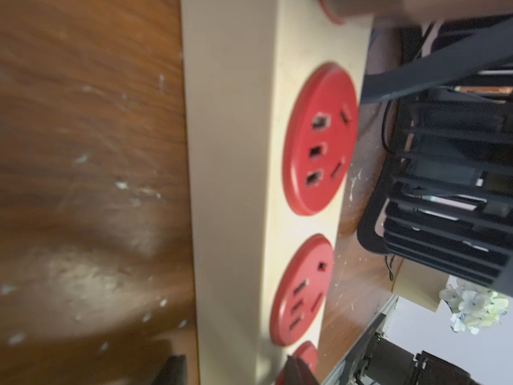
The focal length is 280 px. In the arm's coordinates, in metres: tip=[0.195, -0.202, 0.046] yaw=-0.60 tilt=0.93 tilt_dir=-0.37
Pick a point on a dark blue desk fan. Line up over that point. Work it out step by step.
Dark blue desk fan: at (477, 193)
Going straight down, the gripper lands at: (232, 359)
Gap right in the image ~ 0.087 m
Gap up in the image ~ 0.046 m
Image right, in the arm's axes = (cos(yaw), sin(yaw)) = (cos(-0.60), sin(-0.60)) = (0.825, -0.565)
Image up, in the arm's axes = (-sin(yaw), cos(yaw)) = (0.565, 0.825)
Move = gap right * image right + gap up * image up = 0.087 * (0.825, -0.565) + 0.046 * (0.565, 0.825) = (0.098, -0.011) m
New position = tip + move = (0.195, -0.202) + (0.098, -0.011) = (0.293, -0.213) m
Distance to move = sqrt(0.098**2 + (-0.011)**2) = 0.099 m
Lined up to begin with (within 0.02 m)? 0.099 >= 0.02, so no
